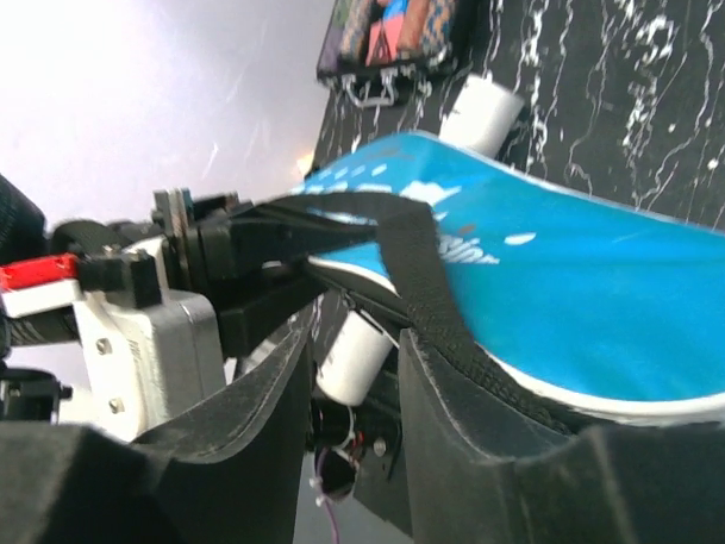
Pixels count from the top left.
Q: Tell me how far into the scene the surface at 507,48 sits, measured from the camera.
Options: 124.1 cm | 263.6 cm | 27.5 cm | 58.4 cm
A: 58.4 cm
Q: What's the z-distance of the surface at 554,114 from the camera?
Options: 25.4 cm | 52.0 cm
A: 52.0 cm
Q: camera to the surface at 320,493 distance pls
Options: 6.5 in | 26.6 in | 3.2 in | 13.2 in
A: 26.6 in
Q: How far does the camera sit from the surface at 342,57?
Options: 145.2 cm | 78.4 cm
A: 78.4 cm
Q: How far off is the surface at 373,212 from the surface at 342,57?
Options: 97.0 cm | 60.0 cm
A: 60.0 cm
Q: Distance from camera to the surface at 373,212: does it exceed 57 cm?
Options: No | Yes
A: No
